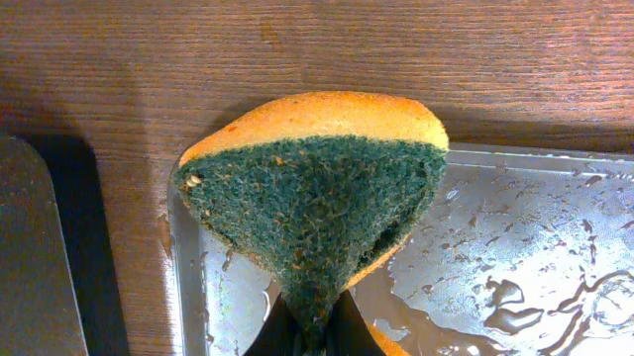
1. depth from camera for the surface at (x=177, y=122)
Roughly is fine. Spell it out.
Two hundred five millimetres.
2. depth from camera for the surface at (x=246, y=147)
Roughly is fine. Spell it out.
Seventy-one millimetres.
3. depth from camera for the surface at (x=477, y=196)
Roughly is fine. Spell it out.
One hundred ninety-nine millimetres.
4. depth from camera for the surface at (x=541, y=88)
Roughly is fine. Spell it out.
One hundred eighty millimetres.
